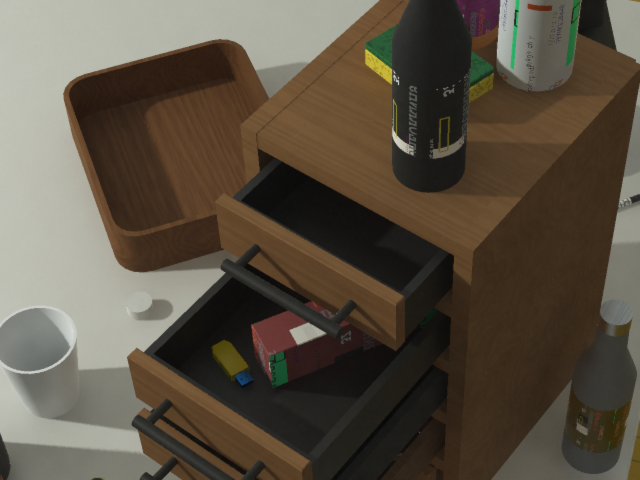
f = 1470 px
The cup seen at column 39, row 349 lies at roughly 5.2 feet from the camera.
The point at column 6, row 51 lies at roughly 6.4 feet from the camera.
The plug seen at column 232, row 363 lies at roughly 4.2 feet from the camera.
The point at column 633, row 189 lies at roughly 5.8 feet from the camera.
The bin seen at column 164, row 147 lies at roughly 6.0 feet from the camera.
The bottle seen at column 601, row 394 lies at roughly 4.6 feet from the camera.
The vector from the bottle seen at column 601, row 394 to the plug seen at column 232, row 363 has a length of 1.2 feet.
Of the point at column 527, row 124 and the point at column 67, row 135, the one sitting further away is the point at column 67, row 135.
